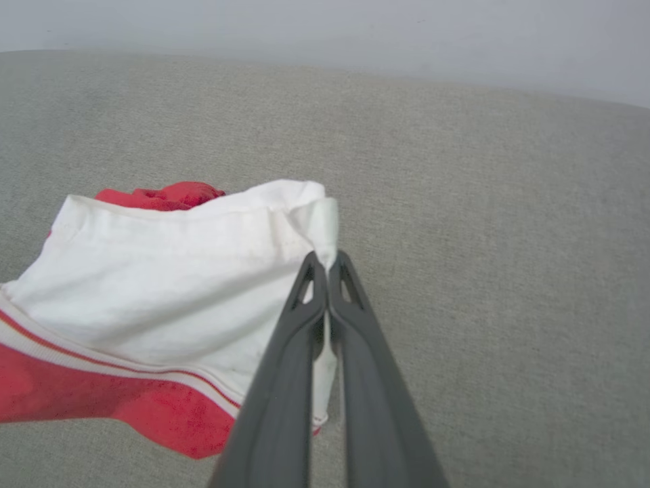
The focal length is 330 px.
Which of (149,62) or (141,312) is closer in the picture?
(141,312)

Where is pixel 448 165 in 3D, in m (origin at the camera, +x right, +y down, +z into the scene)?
(0.109, -0.070, 0.292)

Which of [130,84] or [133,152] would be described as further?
[130,84]

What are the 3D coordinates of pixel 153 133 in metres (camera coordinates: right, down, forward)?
(-0.178, -0.114, 0.336)

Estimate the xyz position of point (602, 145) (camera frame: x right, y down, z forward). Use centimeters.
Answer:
(26.1, -9.3, 30.3)

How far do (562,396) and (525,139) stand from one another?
0.732ft

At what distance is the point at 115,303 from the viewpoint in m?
0.120

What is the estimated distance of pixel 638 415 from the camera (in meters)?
0.198

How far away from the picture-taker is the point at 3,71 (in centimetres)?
45.7

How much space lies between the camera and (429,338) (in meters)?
0.223

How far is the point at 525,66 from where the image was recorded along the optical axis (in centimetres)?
47.2

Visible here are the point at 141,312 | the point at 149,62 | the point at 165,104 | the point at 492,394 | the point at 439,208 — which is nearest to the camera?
the point at 141,312

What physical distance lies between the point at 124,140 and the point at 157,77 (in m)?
0.117

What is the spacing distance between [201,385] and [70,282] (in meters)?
0.072

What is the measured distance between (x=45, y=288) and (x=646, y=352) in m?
0.340

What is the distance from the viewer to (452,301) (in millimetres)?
233

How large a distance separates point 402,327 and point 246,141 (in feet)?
0.739

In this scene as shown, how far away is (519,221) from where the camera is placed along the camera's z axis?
0.262m

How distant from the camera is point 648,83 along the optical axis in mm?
442

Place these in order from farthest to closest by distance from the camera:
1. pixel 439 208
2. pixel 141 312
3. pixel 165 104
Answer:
pixel 165 104 > pixel 439 208 > pixel 141 312

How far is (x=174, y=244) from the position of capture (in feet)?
0.400

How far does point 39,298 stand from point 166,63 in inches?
16.10

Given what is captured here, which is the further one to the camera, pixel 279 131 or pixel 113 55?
pixel 113 55
